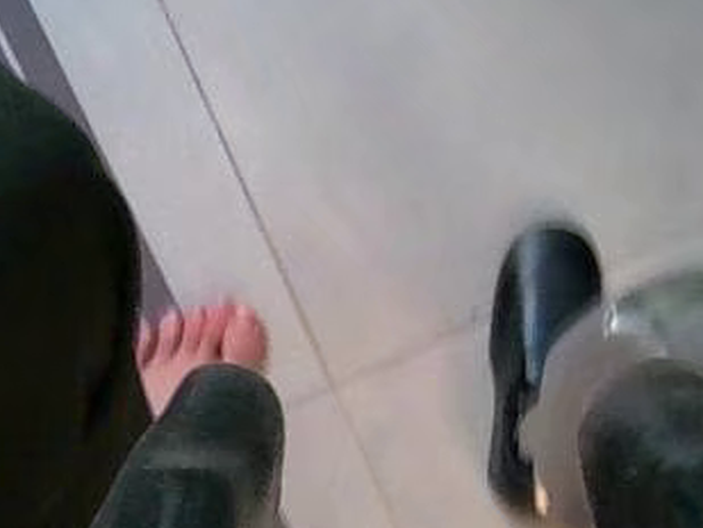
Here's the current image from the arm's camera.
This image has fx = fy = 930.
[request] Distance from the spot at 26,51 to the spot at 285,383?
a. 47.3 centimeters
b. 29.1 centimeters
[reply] b. 29.1 centimeters
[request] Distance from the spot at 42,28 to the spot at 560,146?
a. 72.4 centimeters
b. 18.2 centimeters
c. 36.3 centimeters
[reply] c. 36.3 centimeters
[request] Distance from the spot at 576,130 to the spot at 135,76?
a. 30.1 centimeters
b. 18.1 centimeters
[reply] a. 30.1 centimeters
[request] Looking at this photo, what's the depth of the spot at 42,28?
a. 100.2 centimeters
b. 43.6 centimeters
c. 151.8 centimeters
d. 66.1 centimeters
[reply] d. 66.1 centimeters
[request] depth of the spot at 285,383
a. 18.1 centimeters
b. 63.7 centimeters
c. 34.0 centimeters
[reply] b. 63.7 centimeters
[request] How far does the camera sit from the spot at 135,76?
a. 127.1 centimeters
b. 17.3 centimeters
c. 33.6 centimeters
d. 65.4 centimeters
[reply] d. 65.4 centimeters
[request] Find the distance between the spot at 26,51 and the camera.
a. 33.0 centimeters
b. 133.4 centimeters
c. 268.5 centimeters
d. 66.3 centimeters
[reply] d. 66.3 centimeters
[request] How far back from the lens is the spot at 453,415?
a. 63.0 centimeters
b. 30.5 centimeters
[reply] a. 63.0 centimeters
